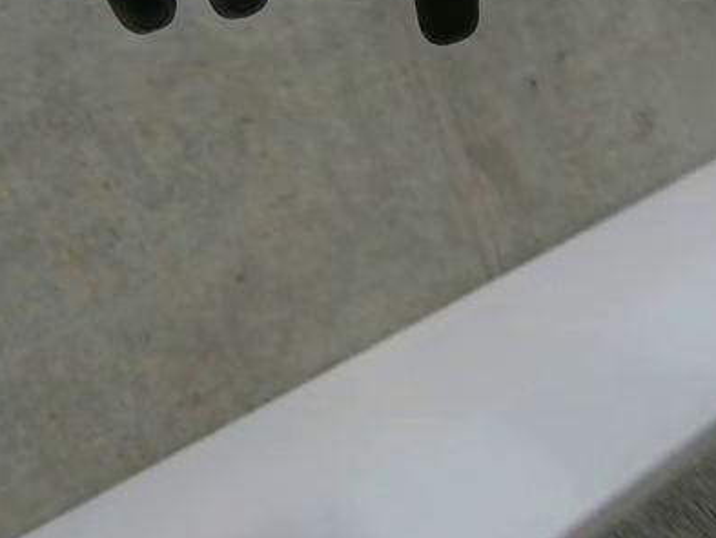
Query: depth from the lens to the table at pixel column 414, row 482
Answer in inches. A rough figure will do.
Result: Around 18 in
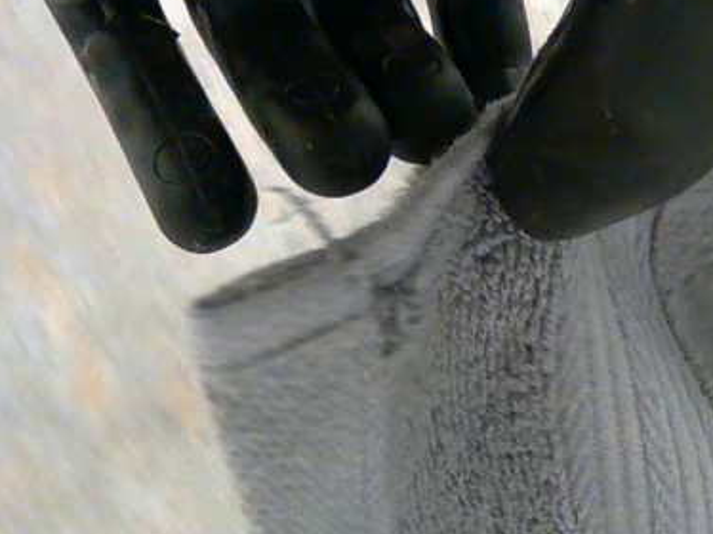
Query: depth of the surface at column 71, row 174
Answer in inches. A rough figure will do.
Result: Around 22 in
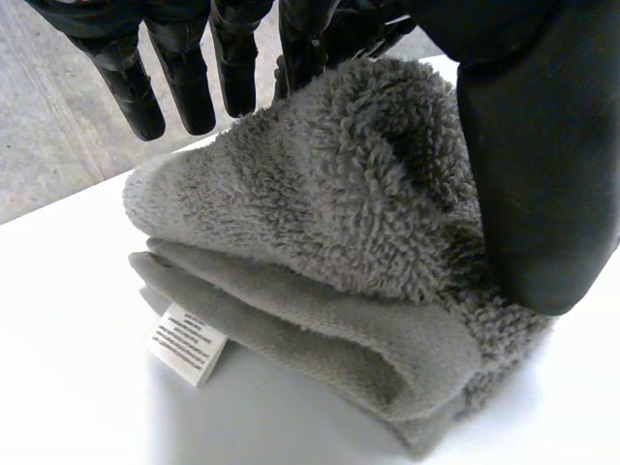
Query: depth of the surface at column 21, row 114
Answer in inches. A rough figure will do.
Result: Around 20 in
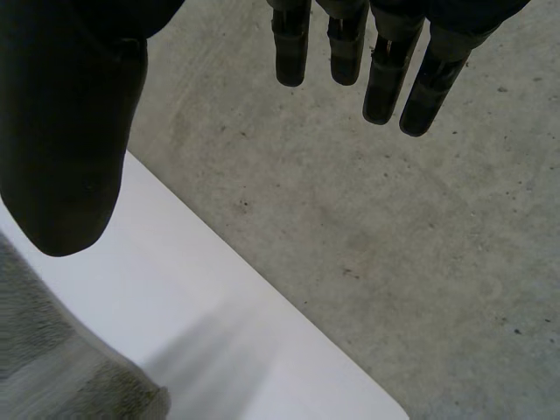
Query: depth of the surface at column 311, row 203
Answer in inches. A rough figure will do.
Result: Around 22 in
